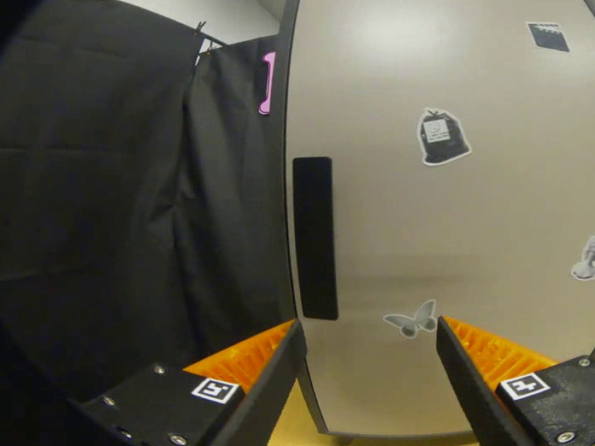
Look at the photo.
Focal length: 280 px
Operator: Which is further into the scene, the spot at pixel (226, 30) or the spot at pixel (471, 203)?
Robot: The spot at pixel (226, 30).
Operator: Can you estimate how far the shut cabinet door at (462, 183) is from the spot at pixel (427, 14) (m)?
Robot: 0.19 metres.
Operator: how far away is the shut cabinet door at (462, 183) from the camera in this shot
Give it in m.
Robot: 0.19 metres.
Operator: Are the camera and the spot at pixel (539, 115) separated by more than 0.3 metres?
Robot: Nope.
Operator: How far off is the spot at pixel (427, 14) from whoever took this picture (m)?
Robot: 0.17 metres.
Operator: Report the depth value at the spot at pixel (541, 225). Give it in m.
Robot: 0.17 metres.
